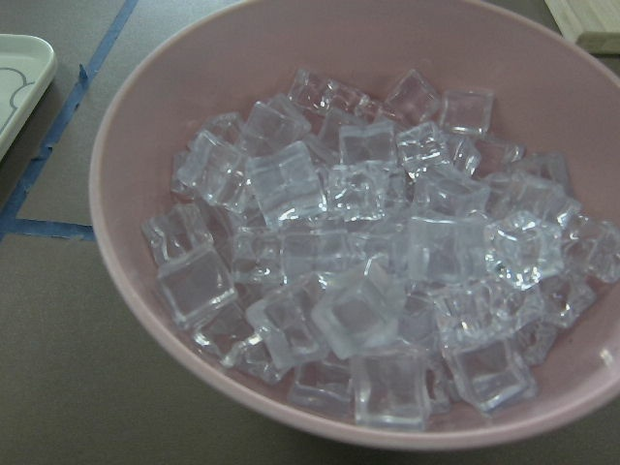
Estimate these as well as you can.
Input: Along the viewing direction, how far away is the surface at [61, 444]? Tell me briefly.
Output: I'd estimate 189 mm.
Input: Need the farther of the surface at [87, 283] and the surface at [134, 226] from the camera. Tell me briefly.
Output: The surface at [87, 283] is the more distant one.
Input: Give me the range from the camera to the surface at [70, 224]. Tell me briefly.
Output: Somewhere near 250 mm.
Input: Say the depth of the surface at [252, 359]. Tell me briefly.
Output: Close to 160 mm.
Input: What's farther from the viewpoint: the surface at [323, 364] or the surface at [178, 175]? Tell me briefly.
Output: The surface at [178, 175] sits farther back.
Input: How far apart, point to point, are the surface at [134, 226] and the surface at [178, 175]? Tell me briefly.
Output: They're about 33 mm apart.
